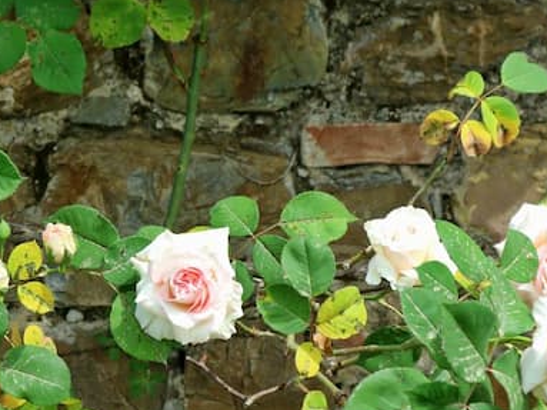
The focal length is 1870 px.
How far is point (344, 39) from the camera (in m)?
1.47
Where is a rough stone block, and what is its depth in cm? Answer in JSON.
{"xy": [152, 175], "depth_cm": 146.2}
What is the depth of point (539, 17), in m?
1.47
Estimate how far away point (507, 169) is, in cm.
148.3
